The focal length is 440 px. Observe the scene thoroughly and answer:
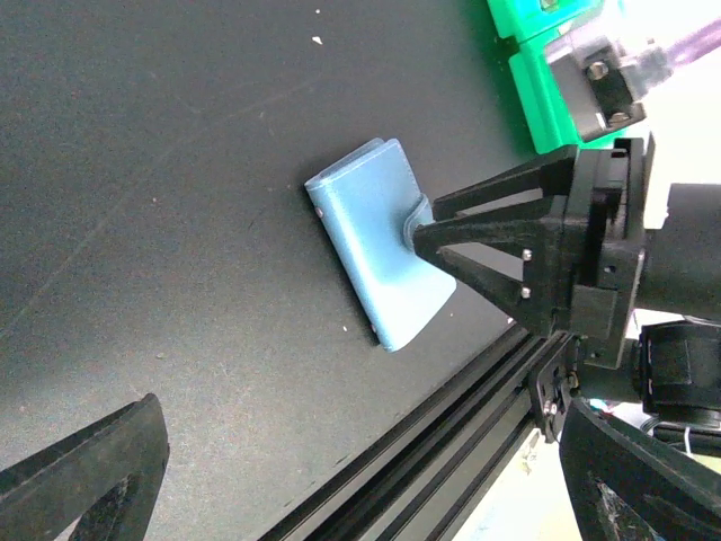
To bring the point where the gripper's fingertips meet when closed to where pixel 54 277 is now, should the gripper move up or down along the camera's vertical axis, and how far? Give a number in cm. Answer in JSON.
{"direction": "up", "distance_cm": 3.2}

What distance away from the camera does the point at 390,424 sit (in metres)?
0.264

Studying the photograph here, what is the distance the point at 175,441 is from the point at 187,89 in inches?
5.72

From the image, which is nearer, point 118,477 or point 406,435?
point 118,477

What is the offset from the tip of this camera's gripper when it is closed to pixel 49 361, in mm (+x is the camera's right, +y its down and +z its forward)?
(-104, -4, 49)

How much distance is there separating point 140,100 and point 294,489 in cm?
18.3

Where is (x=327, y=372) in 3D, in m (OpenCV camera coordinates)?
(-0.018, 0.051, 0.230)

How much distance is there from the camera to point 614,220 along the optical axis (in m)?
0.174

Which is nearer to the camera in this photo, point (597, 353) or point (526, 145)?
point (597, 353)

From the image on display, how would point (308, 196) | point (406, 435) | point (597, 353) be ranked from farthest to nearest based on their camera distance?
point (406, 435) > point (308, 196) > point (597, 353)

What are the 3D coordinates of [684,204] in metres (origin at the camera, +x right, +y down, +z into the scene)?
(0.128, -0.028, 0.173)

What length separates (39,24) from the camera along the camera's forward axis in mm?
151

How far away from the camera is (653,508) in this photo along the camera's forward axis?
2.59 inches

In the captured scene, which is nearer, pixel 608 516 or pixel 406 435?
pixel 608 516

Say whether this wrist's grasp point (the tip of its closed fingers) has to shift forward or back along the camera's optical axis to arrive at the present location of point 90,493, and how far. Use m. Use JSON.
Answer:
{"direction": "back", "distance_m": 0.025}

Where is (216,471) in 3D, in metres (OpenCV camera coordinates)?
(-0.060, 0.082, 0.183)

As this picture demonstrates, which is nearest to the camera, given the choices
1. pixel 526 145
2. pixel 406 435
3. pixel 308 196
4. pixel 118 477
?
pixel 118 477

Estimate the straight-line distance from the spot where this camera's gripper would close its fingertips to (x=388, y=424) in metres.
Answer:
0.176

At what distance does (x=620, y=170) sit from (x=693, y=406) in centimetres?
27.4

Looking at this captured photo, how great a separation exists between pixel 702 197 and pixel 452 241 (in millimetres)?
101

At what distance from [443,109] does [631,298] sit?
22.3 centimetres

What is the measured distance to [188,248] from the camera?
183 mm

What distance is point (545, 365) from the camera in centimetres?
40.3

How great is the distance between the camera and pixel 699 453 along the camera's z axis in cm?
67.3

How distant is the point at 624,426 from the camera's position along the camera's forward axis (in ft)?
0.257

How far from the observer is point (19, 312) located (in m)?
0.140

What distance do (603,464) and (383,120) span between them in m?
0.245
